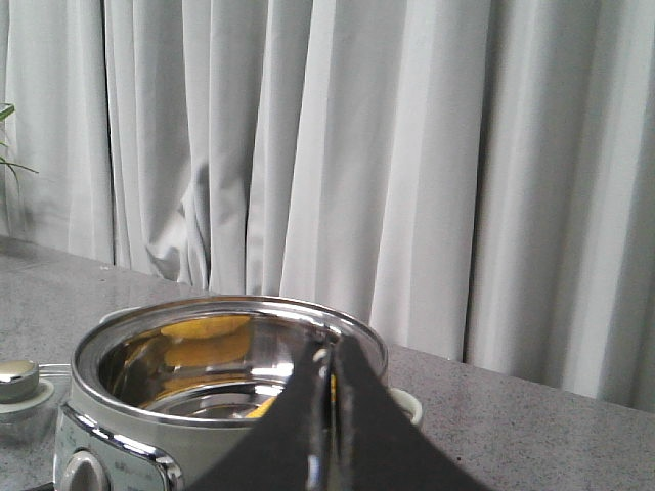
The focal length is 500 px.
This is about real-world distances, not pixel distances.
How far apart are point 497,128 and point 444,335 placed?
0.299 meters

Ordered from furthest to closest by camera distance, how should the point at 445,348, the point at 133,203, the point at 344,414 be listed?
the point at 133,203 > the point at 445,348 > the point at 344,414

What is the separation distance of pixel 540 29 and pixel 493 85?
0.086m

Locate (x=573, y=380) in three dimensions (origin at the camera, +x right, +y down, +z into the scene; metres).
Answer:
(0.319, 0.191, 0.665)

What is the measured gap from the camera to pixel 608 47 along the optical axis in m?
0.608

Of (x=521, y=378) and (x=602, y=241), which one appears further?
(x=521, y=378)

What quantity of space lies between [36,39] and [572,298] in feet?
3.916

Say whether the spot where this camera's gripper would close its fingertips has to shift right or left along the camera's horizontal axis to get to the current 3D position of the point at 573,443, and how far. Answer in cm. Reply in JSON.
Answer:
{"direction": "right", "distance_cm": 25.5}

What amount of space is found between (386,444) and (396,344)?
2.334 ft

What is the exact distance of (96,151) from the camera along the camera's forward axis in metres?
1.067

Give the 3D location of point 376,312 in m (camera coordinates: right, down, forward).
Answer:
(0.070, 0.122, 0.788)

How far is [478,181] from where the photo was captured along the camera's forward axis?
70.3 cm

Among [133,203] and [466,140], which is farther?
[133,203]

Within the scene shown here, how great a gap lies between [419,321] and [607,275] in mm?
254

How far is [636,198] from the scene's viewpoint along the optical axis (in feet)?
1.960

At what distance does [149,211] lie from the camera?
3.312ft

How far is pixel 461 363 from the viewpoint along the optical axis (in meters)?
0.714

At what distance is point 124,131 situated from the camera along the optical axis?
1.005 m

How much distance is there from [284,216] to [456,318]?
1.105 ft

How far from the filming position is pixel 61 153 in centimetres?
116.1

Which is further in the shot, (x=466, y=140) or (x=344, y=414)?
(x=466, y=140)

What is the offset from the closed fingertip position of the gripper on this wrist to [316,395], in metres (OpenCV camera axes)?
(-0.003, -0.004, -0.030)

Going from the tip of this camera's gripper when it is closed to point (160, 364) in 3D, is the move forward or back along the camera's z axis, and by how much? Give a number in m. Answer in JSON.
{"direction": "forward", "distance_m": 0.338}

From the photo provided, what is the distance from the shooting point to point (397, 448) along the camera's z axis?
71 mm

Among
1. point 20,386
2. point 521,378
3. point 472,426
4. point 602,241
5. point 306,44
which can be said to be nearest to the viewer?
point 20,386

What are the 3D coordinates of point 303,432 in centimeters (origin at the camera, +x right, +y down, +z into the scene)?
(-0.4, 3.0, 7.6)

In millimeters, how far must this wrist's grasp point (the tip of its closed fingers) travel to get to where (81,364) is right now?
299
